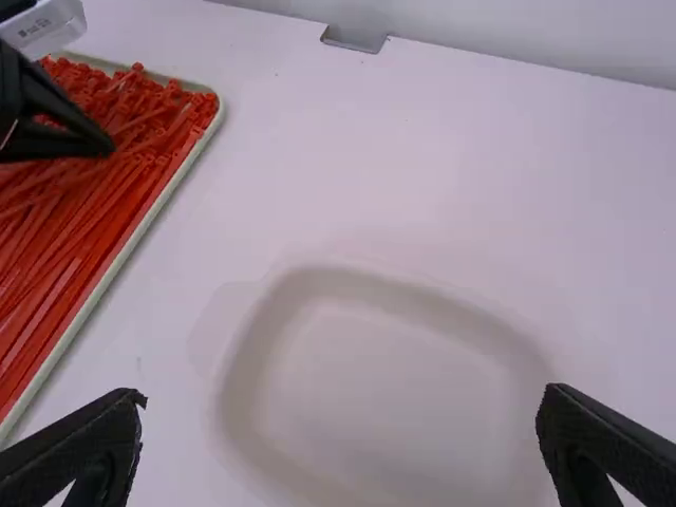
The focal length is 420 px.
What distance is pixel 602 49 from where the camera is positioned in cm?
37.6

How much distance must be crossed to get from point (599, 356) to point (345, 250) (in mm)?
185

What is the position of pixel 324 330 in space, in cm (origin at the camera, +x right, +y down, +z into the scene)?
(-1.0, 4.9, 28.6)

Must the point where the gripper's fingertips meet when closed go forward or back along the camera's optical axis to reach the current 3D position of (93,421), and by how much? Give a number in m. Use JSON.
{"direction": "back", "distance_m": 0.017}

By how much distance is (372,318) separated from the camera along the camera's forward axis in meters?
0.288

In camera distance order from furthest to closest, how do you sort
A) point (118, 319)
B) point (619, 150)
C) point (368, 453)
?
1. point (619, 150)
2. point (118, 319)
3. point (368, 453)

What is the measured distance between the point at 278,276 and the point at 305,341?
0.170ft

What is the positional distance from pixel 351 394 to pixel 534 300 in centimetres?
14.3

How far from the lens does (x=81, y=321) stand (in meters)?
0.296

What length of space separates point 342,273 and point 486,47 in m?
0.302

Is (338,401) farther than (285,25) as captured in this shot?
No

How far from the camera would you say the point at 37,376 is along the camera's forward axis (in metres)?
0.276

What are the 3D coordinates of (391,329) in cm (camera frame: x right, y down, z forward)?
(3.5, 4.8, 28.3)

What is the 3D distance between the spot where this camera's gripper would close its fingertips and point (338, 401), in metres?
0.179

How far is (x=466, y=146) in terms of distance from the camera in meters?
0.352

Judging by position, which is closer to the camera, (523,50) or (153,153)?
(153,153)

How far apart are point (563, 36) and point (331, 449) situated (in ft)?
1.332

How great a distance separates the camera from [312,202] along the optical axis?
0.337m

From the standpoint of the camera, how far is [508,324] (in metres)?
0.247

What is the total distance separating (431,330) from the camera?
0.278m

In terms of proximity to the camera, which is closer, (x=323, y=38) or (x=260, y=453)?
(x=260, y=453)

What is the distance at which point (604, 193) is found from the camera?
321 mm

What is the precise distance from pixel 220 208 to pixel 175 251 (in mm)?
50

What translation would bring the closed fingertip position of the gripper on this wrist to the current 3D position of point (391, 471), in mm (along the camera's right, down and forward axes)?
(30, 92, 149)

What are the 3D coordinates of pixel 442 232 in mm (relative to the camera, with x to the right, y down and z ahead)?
(78, -19, 316)

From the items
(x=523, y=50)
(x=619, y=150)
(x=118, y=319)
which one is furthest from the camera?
(x=523, y=50)

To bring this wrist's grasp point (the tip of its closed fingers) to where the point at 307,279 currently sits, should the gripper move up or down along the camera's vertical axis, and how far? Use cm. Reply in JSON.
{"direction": "up", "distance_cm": 2.1}
